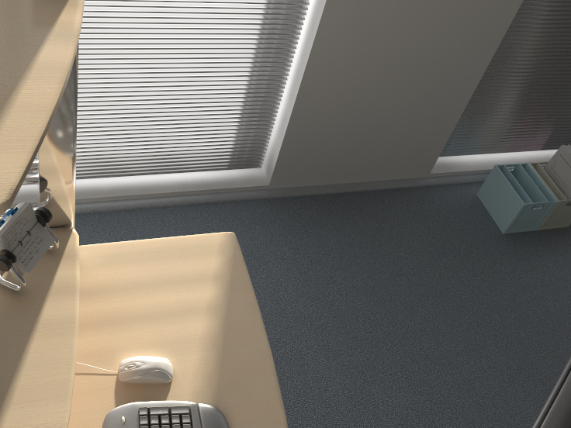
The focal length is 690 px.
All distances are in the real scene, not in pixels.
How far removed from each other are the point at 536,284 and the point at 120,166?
70.7 inches

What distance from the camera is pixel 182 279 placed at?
5.38ft

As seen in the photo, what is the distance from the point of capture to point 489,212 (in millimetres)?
3216

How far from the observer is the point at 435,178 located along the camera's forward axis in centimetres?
326

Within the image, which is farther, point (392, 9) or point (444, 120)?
point (444, 120)

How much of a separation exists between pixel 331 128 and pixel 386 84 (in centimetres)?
28

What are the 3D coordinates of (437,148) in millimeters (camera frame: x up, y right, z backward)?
(292, 671, -3106)

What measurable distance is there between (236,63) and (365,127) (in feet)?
2.15

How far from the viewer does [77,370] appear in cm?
142

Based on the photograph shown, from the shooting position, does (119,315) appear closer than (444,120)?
Yes

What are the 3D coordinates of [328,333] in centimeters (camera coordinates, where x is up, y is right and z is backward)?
(-44, 16, -254)

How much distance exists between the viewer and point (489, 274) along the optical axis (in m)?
2.95

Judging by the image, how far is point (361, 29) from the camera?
2452mm

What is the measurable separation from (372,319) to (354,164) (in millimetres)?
715

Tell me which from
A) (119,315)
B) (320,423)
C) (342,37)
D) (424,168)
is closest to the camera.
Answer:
(119,315)

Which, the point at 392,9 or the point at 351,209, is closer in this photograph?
the point at 392,9

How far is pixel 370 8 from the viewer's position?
7.85 ft

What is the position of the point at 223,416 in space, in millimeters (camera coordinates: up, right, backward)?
(-417, -129, -1413)

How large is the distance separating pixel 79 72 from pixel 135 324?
1102 mm

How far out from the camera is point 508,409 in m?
2.51

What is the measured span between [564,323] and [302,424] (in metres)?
1.24

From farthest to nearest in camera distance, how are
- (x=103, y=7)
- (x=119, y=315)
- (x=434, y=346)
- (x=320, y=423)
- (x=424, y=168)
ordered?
(x=424, y=168)
(x=434, y=346)
(x=320, y=423)
(x=103, y=7)
(x=119, y=315)

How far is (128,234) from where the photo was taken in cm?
263
